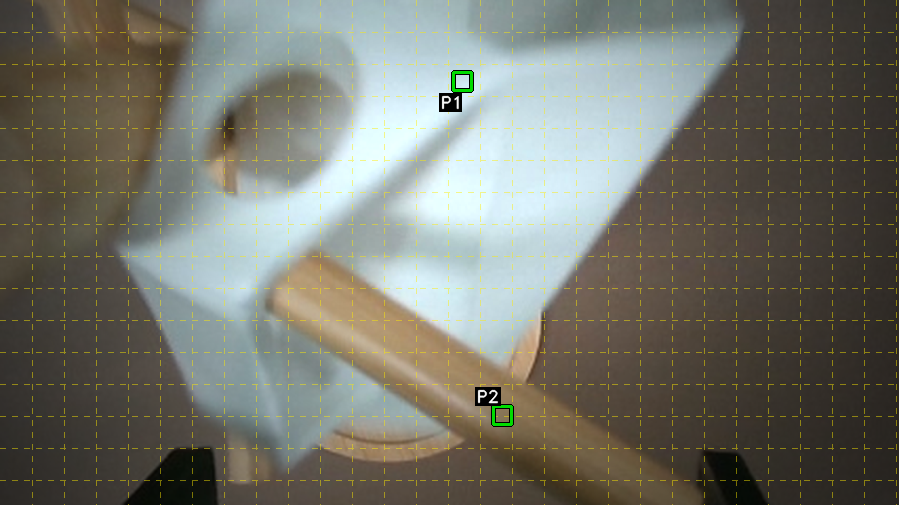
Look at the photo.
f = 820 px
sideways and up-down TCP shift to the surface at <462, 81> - 0 inches to the right; 3 inches up
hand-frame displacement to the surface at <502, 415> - 0 inches to the right; 2 inches up; 3 inches back
